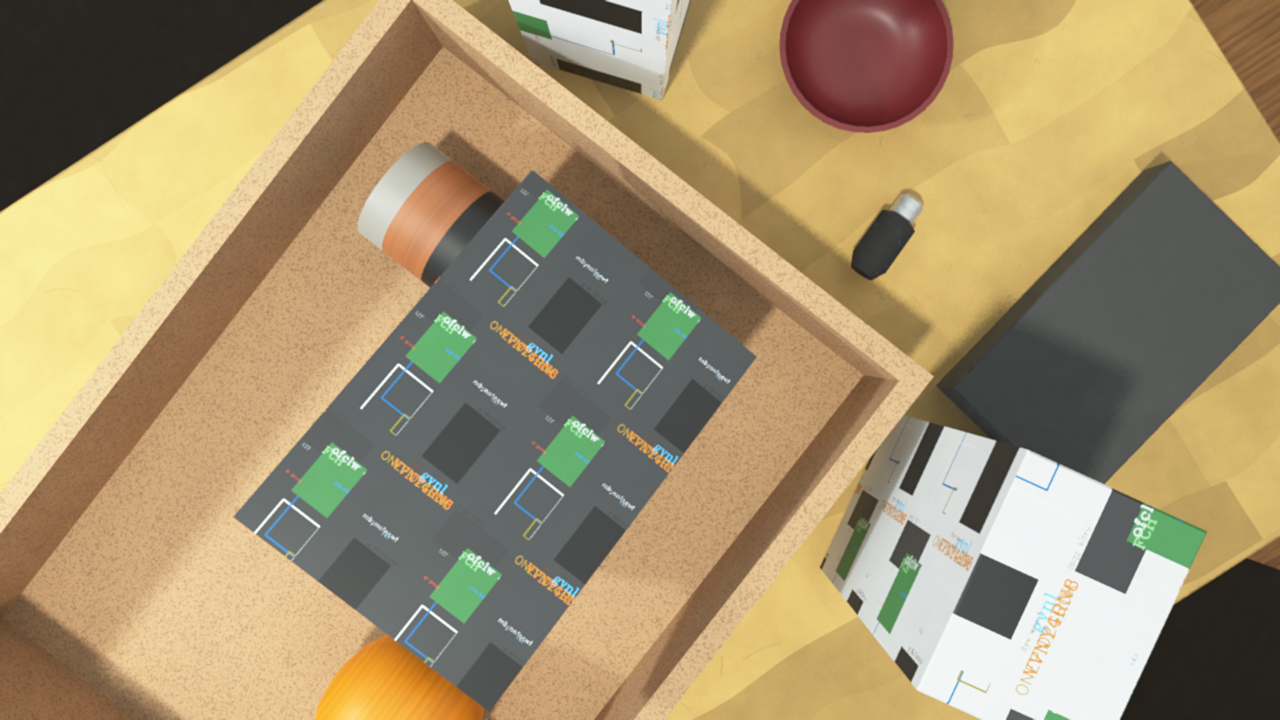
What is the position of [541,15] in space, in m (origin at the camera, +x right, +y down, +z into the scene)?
(-0.043, -0.150, 0.434)

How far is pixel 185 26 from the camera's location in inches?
43.14

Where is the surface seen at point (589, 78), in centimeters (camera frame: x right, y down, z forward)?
(-2.6, -14.7, 51.9)

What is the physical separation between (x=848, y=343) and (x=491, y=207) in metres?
0.179

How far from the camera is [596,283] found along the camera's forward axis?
42.8 centimetres

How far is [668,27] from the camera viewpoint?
400 mm

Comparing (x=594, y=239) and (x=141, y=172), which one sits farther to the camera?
(x=141, y=172)

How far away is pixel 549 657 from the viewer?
0.524 meters

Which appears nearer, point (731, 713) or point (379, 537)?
point (379, 537)

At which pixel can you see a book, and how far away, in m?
[500, 441], 0.413 m

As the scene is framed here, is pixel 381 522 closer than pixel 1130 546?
No

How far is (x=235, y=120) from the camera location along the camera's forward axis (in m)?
0.521

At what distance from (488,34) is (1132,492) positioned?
40.0cm

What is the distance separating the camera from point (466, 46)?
0.458 m

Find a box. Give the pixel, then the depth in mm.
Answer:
(1118,328), 495 mm

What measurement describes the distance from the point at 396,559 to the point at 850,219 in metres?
0.287

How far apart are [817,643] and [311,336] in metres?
0.311

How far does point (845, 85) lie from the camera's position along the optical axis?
51.7 cm

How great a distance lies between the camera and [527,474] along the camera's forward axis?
0.414m
